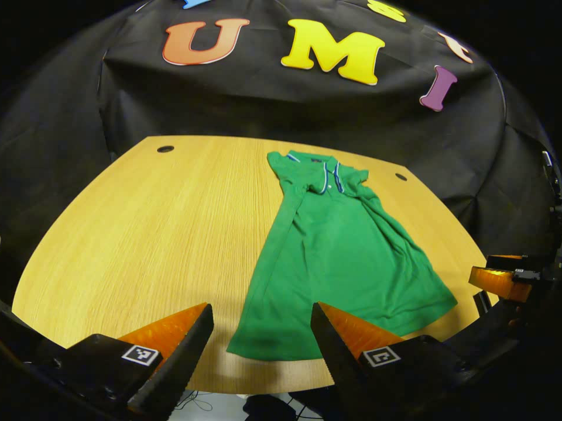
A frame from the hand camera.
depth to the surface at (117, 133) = 43.6 cm.
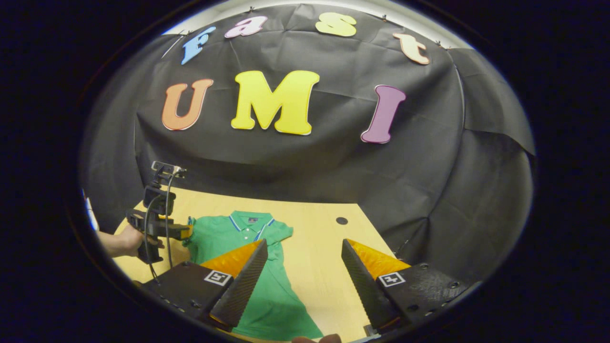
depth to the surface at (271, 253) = 39.0 cm.
